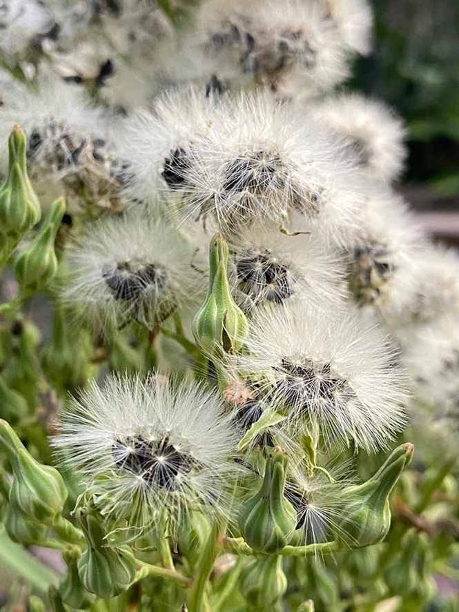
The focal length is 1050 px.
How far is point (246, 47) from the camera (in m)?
0.170
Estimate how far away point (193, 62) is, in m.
0.171
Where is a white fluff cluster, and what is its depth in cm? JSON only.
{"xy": [251, 163], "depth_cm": 12.8}
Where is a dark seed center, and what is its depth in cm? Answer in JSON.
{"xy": [152, 461], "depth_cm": 10.7}
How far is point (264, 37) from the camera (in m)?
0.172
